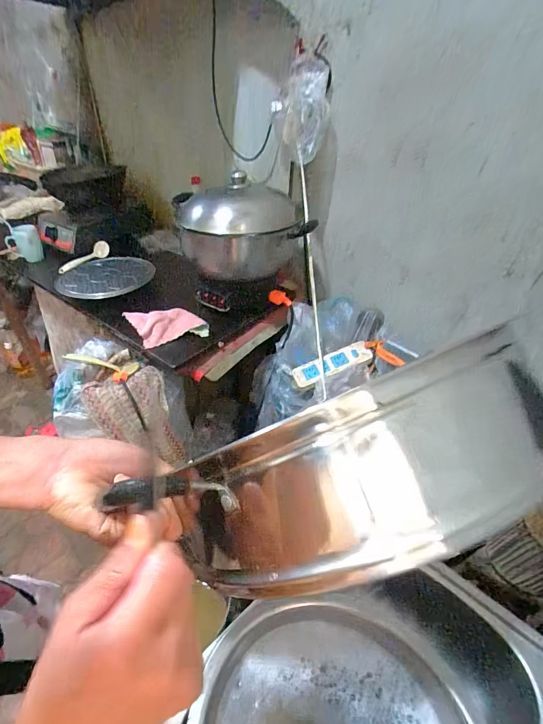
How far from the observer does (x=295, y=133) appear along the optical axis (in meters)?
0.962

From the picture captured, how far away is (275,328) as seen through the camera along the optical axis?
1.038 m

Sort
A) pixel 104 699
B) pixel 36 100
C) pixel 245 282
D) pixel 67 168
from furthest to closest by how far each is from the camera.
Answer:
pixel 36 100 → pixel 67 168 → pixel 245 282 → pixel 104 699

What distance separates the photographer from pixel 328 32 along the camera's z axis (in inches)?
35.68

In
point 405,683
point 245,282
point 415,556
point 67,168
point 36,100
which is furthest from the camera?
point 36,100

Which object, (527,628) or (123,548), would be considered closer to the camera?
(123,548)

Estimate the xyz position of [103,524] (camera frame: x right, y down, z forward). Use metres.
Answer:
(-0.114, 0.110, 0.201)

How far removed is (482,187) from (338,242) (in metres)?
0.360

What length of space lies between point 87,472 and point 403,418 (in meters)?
0.202

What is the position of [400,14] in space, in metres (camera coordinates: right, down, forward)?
(0.227, -0.640, 0.880)

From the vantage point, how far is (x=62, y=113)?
1.557 meters

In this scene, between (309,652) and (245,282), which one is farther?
(245,282)

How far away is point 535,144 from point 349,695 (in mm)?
1020

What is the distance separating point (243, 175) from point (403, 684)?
102.8cm

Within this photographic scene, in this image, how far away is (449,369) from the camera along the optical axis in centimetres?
20.5

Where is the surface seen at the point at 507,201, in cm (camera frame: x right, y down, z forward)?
(46.8, -30.3, 89.4)

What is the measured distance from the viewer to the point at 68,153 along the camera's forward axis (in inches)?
60.22

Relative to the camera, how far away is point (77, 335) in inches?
59.68

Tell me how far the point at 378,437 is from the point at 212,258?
81.4cm

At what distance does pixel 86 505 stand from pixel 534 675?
2.006 ft

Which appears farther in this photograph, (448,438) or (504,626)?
(504,626)

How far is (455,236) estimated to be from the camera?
981mm

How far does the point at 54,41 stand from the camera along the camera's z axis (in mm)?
1411
